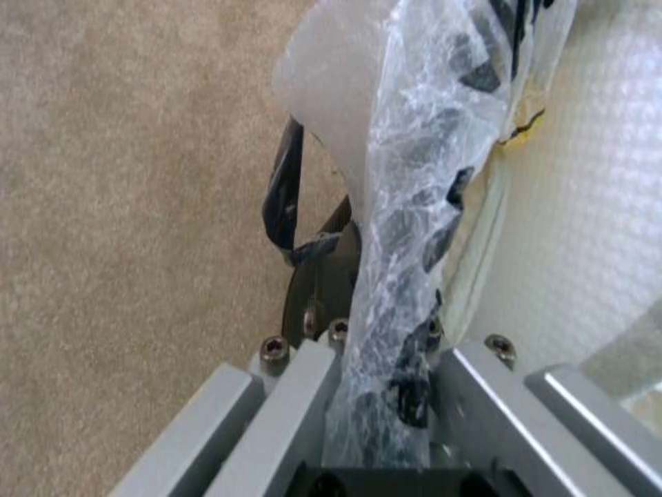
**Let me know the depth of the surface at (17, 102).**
about 35.9 cm

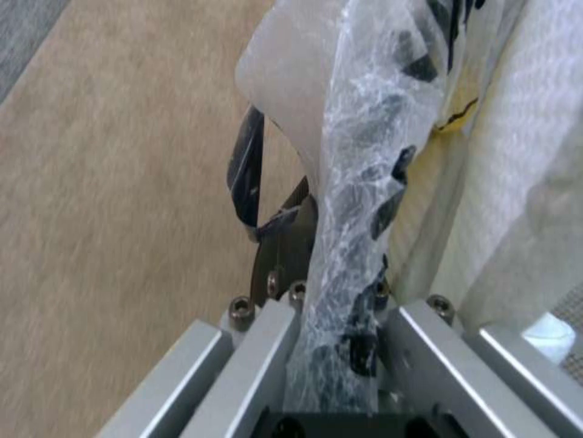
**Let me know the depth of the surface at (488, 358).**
about 8.0 cm

